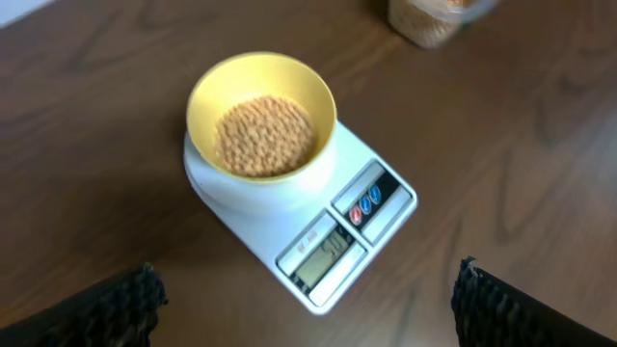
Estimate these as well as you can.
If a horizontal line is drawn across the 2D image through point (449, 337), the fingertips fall above it.
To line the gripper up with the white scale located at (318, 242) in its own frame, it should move 0.8 cm to the right and 10.7 cm down.
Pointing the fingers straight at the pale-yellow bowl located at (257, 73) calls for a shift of 4.8 cm to the left and 2.9 cm up.
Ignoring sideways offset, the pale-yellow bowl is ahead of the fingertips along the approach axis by 22.7 cm.
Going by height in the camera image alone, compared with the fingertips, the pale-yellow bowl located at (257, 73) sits higher.
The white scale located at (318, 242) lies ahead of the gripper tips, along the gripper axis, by 15.5 cm.
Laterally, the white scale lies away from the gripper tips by 0.8 cm to the right.
